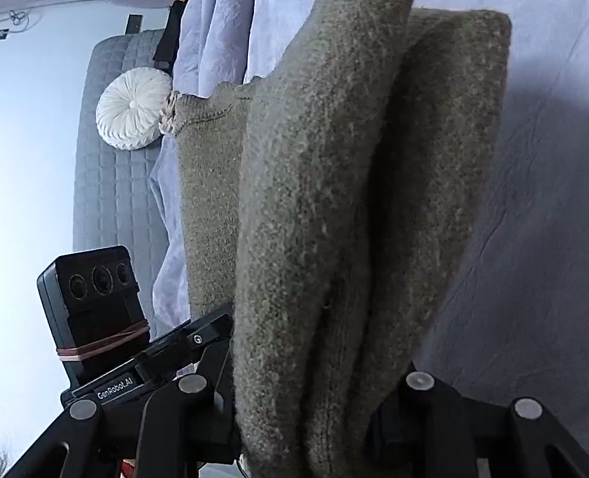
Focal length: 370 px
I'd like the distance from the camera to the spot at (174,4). 1.4 meters
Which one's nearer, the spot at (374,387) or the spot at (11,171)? the spot at (374,387)
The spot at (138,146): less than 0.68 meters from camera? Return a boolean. false
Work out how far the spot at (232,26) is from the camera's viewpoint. 0.6 meters
